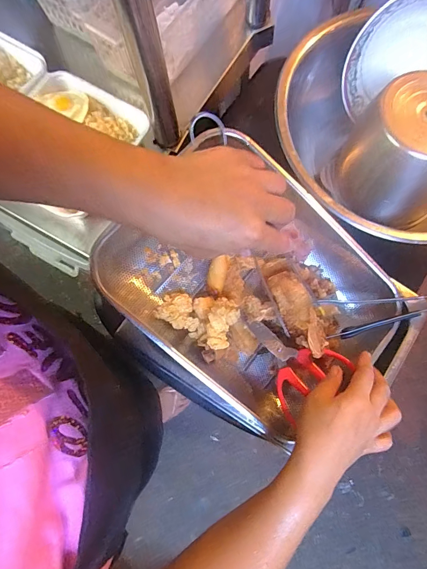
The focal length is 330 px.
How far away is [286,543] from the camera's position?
0.26 m

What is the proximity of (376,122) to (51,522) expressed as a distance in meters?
0.55

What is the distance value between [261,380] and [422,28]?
1.868 feet

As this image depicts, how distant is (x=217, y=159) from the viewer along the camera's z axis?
10.61 inches

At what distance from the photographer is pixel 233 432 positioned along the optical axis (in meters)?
1.06

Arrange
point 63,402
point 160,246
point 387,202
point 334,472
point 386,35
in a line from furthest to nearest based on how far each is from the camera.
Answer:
point 386,35 → point 387,202 → point 160,246 → point 334,472 → point 63,402

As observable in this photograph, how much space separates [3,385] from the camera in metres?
0.21

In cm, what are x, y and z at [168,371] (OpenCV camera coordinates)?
(-5.3, 11.0, 40.2)

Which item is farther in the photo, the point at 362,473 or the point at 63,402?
the point at 362,473

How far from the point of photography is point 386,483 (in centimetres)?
101.7

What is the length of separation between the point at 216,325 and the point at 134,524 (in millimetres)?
951

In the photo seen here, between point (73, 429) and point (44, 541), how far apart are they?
0.06 meters

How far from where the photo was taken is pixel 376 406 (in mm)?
319

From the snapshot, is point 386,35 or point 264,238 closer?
point 264,238

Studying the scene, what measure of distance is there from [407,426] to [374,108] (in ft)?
3.48

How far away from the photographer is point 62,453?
8.15 inches

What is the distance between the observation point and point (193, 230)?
0.26 metres

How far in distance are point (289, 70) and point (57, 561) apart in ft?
1.97

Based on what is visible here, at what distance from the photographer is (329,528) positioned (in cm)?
98.3

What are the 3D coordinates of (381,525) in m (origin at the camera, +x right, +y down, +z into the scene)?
(0.563, 0.813, 0.962)

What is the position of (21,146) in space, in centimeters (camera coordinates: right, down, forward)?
(-11.8, -8.3, 23.6)

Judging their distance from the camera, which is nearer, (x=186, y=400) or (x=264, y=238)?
(x=264, y=238)

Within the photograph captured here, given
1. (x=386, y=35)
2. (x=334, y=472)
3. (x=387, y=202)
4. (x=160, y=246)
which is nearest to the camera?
(x=334, y=472)
